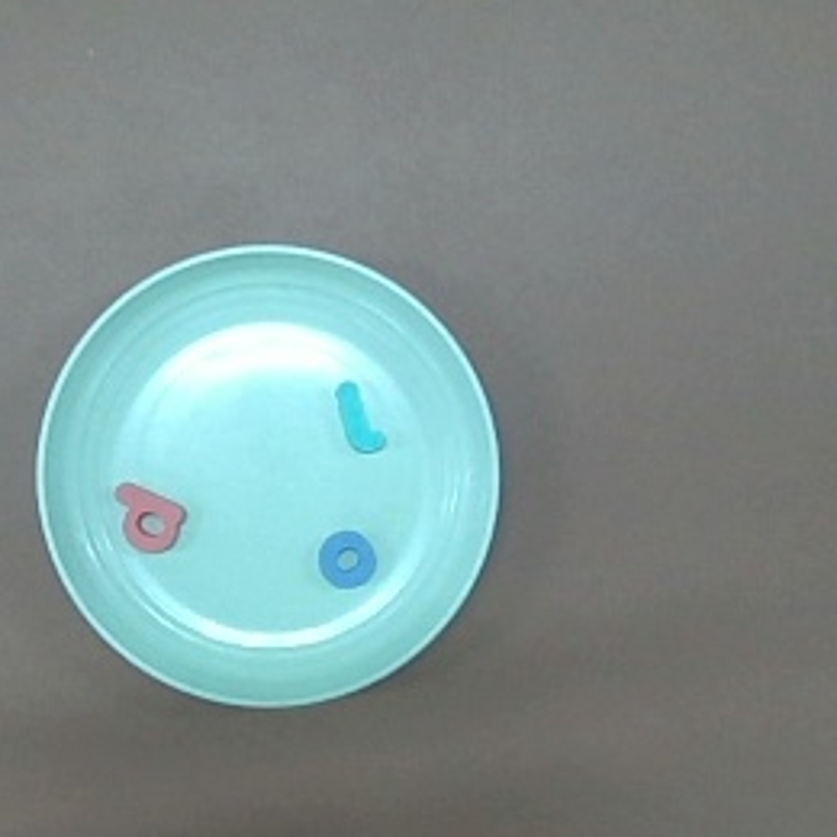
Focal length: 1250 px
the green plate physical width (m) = 0.198
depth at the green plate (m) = 0.547
